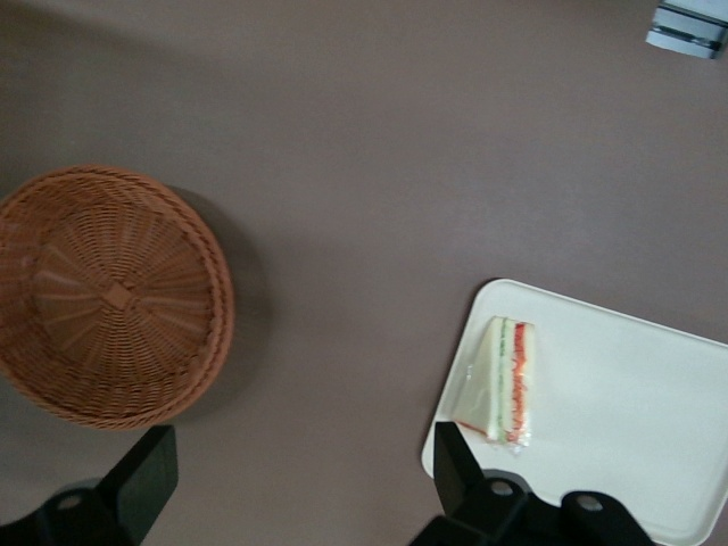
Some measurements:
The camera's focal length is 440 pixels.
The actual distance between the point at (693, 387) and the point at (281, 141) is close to 56.8 centimeters.
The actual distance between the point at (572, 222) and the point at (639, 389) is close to 22.1 centimeters.
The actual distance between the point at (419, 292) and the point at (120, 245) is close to 35.1 centimeters.
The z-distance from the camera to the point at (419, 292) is 52.2 centimeters.
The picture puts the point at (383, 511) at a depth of 56.5 centimeters.
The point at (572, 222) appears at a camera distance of 50.5 centimeters.
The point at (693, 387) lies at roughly 52.8 centimeters from the camera.
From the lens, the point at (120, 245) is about 50.5 centimeters away.
